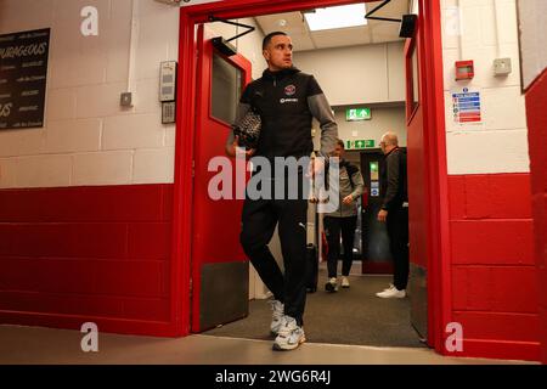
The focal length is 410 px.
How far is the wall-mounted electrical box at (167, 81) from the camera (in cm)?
248.8
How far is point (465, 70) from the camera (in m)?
2.05
